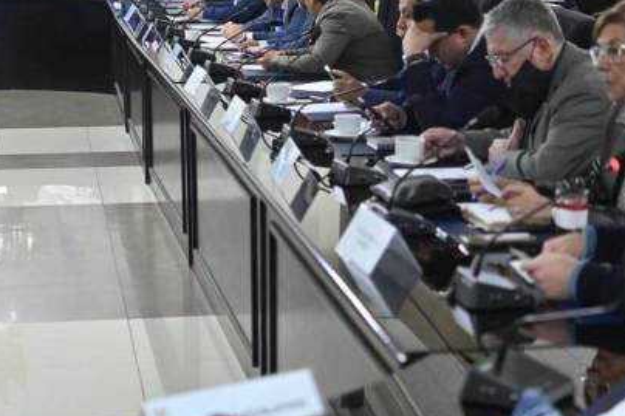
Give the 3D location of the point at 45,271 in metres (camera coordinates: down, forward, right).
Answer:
(0.24, 5.53, -0.99)

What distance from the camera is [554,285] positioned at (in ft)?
8.06

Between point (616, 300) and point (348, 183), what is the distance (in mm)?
1242

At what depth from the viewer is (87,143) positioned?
8563 mm

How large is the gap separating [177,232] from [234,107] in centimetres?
147

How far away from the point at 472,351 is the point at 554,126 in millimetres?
1534

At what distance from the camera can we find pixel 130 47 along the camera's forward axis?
8.08 metres

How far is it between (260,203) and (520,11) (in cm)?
80

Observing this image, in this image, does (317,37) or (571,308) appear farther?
(317,37)

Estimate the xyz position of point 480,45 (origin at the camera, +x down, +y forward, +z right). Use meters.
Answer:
(-0.48, 4.43, 0.50)

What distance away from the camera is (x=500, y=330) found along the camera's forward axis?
231cm

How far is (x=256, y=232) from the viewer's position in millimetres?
3881

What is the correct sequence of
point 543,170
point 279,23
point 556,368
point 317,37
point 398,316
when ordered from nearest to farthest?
1. point 556,368
2. point 398,316
3. point 543,170
4. point 317,37
5. point 279,23

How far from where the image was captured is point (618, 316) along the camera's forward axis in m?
2.36

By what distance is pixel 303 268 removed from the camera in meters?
3.08

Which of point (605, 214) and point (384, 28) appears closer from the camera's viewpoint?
point (605, 214)

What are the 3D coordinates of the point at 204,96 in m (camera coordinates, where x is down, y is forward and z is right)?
(-0.39, 5.24, -0.38)

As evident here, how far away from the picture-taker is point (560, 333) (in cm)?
227

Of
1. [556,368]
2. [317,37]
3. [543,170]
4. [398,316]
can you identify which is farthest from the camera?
[317,37]

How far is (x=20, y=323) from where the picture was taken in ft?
15.8

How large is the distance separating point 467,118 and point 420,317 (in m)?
2.08

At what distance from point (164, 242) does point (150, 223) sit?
14.9 inches

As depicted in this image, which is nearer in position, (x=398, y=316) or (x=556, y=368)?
(x=556, y=368)
